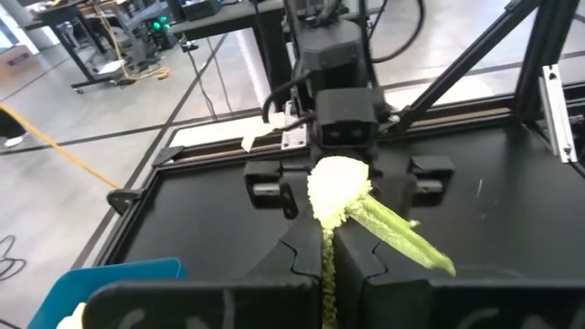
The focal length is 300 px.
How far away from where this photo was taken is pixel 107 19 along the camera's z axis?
13.619ft

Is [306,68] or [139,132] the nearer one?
[306,68]

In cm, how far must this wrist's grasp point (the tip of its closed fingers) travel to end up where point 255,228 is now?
39.0

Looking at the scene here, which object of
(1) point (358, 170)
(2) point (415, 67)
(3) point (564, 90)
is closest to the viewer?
(1) point (358, 170)

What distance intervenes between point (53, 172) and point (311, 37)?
10.668ft

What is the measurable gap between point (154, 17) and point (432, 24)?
13.097ft

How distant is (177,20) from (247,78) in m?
2.07

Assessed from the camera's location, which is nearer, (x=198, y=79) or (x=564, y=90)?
(x=564, y=90)

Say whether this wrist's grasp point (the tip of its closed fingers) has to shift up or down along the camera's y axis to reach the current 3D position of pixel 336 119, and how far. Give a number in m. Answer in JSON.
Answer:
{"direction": "up", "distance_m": 0.057}

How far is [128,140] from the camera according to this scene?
278.3cm

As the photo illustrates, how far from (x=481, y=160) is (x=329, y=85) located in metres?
0.34

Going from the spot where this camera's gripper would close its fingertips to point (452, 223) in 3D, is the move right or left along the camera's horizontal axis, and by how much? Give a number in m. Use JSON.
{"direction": "right", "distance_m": 0.209}

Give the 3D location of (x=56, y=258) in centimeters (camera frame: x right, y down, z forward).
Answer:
(-150.2, 57.1, 184.2)

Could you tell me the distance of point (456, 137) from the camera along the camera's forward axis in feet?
1.75

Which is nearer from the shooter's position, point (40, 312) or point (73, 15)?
point (40, 312)

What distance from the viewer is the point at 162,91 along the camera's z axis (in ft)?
11.46

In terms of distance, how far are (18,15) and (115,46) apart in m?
1.06

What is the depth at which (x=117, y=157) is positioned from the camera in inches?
102.34

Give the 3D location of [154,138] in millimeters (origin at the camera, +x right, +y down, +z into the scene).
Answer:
(-1281, -266, 2699)

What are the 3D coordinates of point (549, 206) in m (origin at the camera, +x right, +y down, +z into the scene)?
(0.341, 0.053, 0.392)

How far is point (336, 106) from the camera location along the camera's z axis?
236mm

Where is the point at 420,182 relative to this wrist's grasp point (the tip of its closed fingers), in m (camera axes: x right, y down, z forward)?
(0.098, -0.006, 0.145)

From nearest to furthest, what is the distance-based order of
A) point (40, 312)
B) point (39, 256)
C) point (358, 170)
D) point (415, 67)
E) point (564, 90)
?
point (358, 170) < point (40, 312) < point (564, 90) < point (39, 256) < point (415, 67)

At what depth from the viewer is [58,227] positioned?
6.782 ft

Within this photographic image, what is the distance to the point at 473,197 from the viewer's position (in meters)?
0.43

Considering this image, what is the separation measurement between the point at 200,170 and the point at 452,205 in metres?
0.48

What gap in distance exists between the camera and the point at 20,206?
2.37 m
